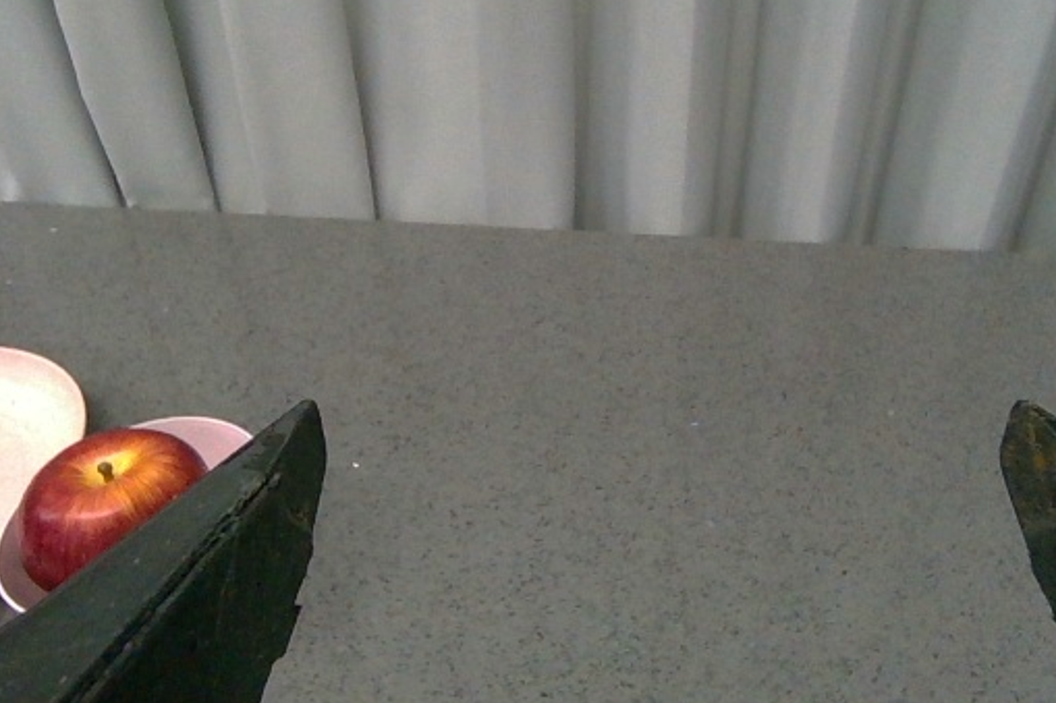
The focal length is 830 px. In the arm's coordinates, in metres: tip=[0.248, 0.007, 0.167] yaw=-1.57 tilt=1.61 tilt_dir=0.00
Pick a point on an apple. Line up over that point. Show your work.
Apple: at (104, 498)
Going straight down, the gripper lands: below the picture
Error right in the picture ≈ -0.218 m
Error up in the picture ≈ 0.183 m
Picture right, in the arm's axes = (cos(yaw), sin(yaw)) = (cos(-1.57), sin(-1.57)) = (0.001, -1.000)
Picture up, in the arm's axes = (-sin(yaw), cos(yaw)) = (1.000, 0.001)
Move = error right × picture right + error up × picture up = -0.218 × (0.001, -1.000) + 0.183 × (1.000, 0.001) = (0.183, 0.218) m
New position = tip + move = (0.248, 0.007) + (0.183, 0.218) = (0.431, 0.225) m
Length of the move = √(0.183² + 0.218²) = 0.285 m
Lined up before the move (within 0.02 m)? 0.285 ≥ 0.02, so no
